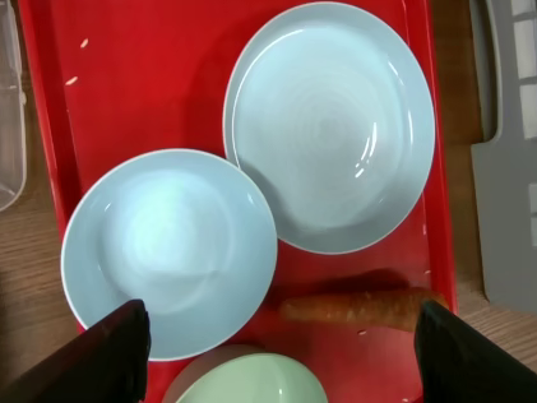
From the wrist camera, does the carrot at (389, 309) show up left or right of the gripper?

Right.

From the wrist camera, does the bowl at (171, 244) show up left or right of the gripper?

Left.

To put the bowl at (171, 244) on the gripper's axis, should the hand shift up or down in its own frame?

Down.

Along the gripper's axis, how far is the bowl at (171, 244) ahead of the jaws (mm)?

155 millimeters.

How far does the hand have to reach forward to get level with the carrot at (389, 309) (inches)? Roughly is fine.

7 inches.

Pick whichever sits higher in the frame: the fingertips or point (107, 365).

The fingertips.

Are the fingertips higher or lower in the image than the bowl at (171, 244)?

Lower.

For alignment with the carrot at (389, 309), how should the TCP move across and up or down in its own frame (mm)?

Right by 81 millimeters, then down by 164 millimeters.

